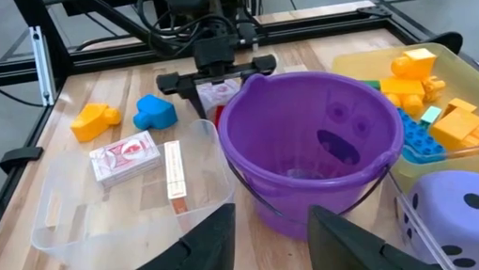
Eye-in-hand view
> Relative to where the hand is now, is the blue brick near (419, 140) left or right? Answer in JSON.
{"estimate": "right"}
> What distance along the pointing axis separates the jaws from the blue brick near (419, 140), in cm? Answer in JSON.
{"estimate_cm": 27}
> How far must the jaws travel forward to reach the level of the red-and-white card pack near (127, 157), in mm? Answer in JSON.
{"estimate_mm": 316}
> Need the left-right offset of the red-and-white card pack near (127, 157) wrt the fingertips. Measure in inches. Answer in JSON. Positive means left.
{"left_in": 7}
